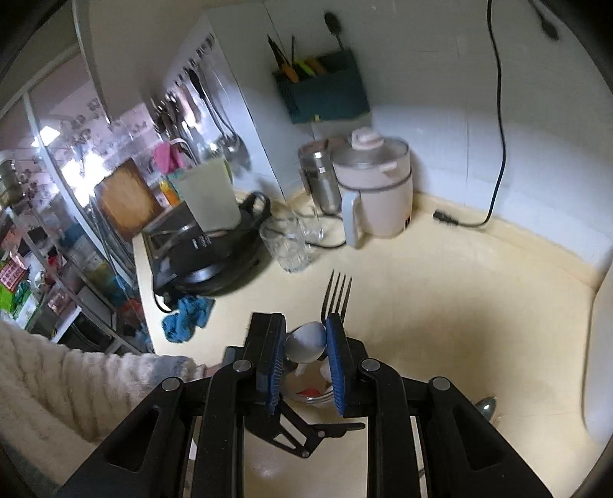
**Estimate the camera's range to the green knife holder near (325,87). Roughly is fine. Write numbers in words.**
Forty-one centimetres

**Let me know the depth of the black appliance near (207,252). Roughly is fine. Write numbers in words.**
Fifty-one centimetres

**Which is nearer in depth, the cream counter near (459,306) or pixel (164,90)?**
The cream counter near (459,306)

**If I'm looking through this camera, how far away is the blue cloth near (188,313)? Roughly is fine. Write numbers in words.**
Forty-seven centimetres

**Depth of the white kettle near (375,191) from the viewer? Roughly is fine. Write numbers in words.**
Forty-two centimetres

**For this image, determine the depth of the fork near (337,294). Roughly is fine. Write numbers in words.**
Forty-four centimetres

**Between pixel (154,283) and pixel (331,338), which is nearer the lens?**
Pixel (331,338)

